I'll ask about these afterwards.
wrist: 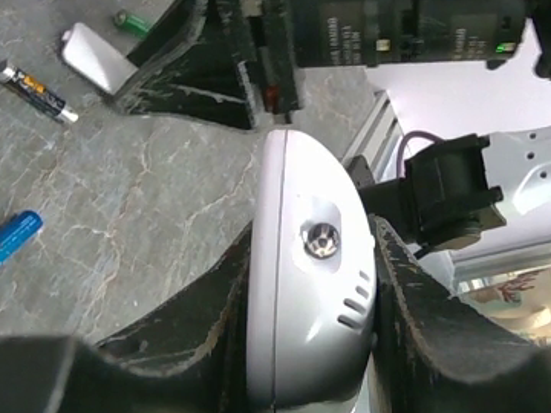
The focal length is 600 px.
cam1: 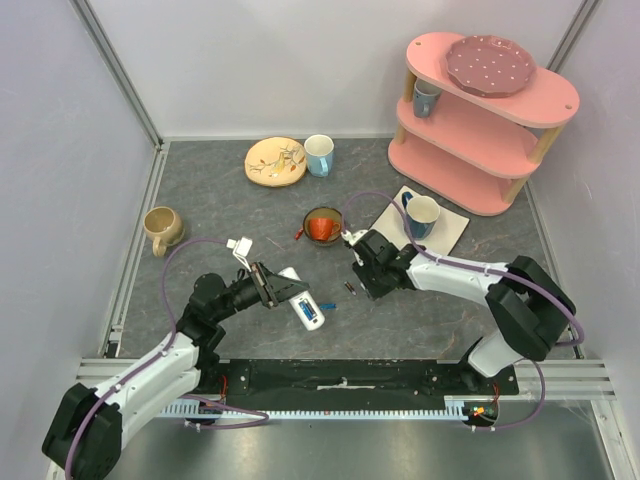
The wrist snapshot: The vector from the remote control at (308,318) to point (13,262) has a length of 8.3 inches.
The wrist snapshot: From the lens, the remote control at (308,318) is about 3.4 inches away.
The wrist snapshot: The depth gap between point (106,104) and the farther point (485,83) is 17.3 inches.
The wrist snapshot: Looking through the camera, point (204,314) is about 3.6 inches away.
